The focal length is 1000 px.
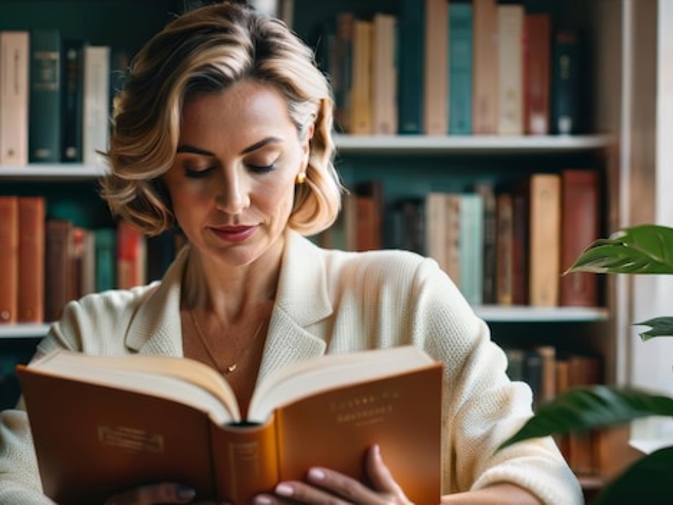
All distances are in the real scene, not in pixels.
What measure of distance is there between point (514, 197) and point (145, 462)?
4.93 ft

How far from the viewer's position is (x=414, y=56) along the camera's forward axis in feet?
7.53

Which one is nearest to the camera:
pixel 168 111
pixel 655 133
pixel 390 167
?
pixel 168 111

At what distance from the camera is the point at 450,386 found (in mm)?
1376

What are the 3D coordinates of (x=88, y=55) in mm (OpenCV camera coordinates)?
(-556, -442, 2221)

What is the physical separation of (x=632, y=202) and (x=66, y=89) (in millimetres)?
1298

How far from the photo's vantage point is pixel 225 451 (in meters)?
0.95

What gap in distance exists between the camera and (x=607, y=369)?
2338 millimetres

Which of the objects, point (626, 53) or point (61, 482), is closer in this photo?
point (61, 482)

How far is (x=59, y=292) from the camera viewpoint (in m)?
2.24

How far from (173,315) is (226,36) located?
0.43 meters

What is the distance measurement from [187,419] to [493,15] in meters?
1.61

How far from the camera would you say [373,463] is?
101 cm

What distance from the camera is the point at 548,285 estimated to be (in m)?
2.34

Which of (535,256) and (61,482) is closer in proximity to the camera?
(61,482)

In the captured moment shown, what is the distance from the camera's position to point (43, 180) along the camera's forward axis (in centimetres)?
239

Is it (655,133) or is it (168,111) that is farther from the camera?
(655,133)

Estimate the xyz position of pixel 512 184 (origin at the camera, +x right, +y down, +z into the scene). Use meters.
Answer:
(0.44, -0.17, 2.49)

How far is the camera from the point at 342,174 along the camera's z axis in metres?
2.54

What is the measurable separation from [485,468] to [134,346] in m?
0.56

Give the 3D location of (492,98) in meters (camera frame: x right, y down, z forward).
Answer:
(0.36, -0.36, 2.31)

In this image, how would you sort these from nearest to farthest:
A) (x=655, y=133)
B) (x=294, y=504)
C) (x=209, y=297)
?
(x=294, y=504) → (x=209, y=297) → (x=655, y=133)

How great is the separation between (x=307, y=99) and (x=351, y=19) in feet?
2.93
